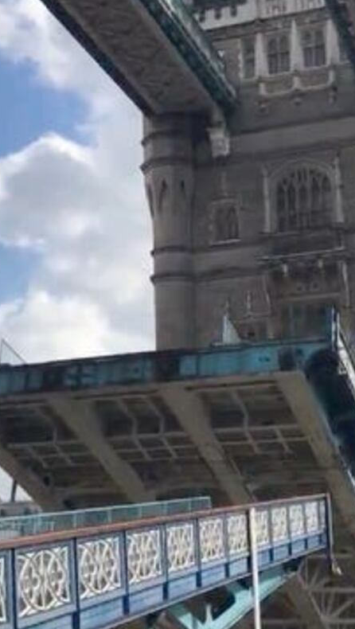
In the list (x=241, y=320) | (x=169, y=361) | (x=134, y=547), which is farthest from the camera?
(x=241, y=320)

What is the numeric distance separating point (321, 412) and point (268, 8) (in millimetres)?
24888

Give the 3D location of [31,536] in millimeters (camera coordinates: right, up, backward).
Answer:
(-1706, -2590, -12420)

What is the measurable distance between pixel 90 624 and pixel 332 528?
16538mm

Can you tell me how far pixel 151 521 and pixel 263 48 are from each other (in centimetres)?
3302

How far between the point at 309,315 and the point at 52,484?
1463 cm

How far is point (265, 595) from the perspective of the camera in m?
22.4

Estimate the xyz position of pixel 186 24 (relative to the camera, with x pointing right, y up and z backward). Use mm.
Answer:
(345, 10850, -40028)

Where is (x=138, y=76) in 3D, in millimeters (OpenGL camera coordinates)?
(-1545, 9362, -42029)

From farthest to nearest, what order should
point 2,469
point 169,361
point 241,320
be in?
point 241,320 → point 2,469 → point 169,361

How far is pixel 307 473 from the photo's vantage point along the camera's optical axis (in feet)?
96.2

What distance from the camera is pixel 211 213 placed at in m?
43.9

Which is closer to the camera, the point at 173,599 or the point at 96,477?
the point at 173,599

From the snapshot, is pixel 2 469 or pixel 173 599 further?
pixel 2 469

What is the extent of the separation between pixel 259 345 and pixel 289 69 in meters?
22.6

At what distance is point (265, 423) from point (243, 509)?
25.4ft

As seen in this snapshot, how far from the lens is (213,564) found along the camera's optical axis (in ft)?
59.6

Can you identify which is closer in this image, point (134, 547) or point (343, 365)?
point (134, 547)

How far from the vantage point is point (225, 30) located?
46.1 m

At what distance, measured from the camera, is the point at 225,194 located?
43.8 metres

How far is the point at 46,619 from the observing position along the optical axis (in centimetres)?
1207

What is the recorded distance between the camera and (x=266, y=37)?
4534cm

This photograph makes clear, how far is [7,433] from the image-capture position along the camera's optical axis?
29.5 meters
